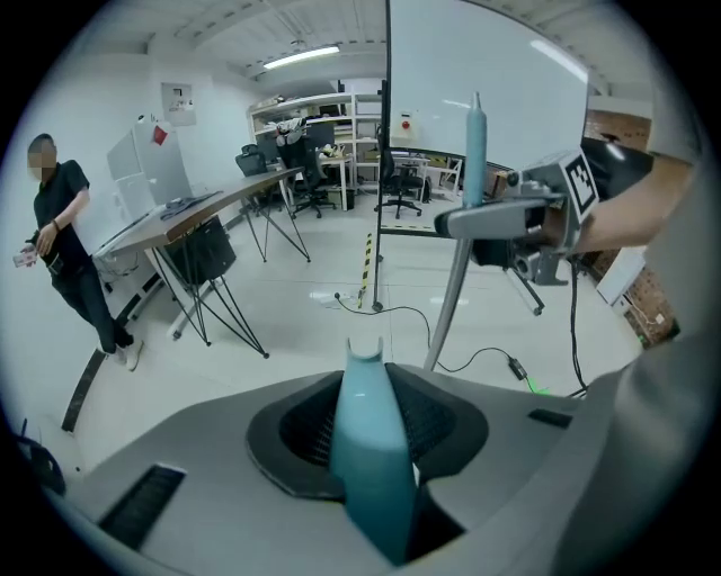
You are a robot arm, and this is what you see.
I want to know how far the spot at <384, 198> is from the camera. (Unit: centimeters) I'd estimate 276.7 cm.
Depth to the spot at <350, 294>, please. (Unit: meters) 1.116 m from the camera.
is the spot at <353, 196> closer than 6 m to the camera yes
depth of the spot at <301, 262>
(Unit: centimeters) Its depth is about 139.0 cm.
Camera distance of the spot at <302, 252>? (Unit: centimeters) It's about 133.3 cm away.
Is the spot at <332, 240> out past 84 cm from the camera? yes
